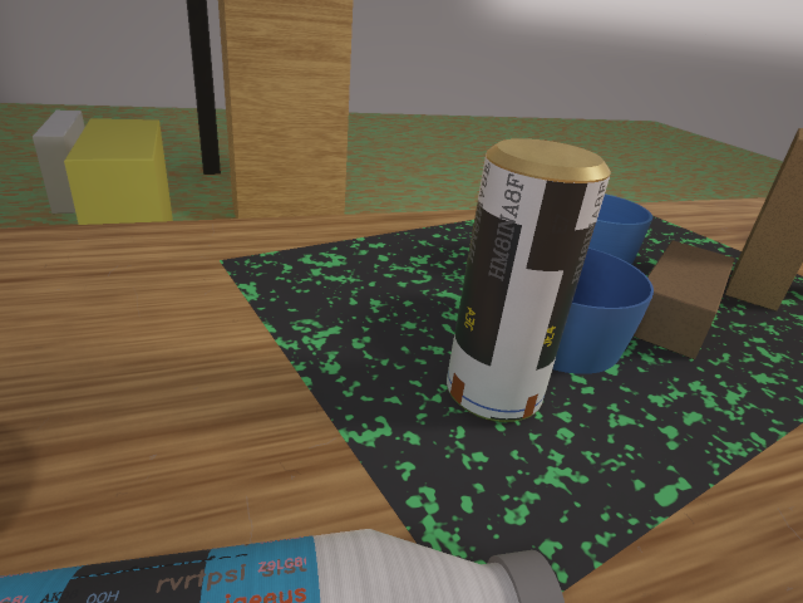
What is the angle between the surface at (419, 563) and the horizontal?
Approximately 27°.
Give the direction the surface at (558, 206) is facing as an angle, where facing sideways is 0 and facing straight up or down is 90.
Approximately 0°.
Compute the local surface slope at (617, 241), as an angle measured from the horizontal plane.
Approximately 86°.
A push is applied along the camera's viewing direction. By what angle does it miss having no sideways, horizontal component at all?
Approximately 60°.
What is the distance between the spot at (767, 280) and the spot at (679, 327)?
Approximately 5 inches.
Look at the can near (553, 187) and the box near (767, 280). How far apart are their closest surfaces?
Approximately 9 inches.
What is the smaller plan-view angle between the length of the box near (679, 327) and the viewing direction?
Approximately 32°.
